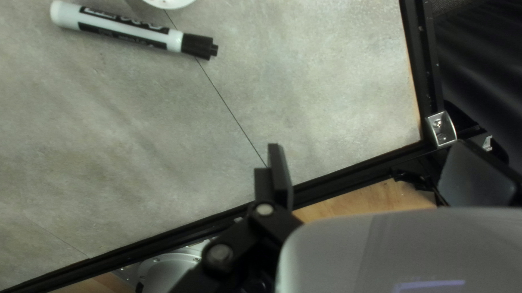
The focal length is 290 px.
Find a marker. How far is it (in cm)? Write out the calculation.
Pixel: (131, 30)
Opposite edges: (130, 41), (136, 20)
Size in pixels = √((136 - 130)² + (41 - 20)²) = 22 px
True size ≈ 1.5 cm
Distance from the camera = focal length · true size / size in pixels = 290 · 1.5 / 22 = 19.8 cm
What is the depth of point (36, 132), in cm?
26.9
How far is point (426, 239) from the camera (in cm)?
7.4
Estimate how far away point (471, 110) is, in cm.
31.6
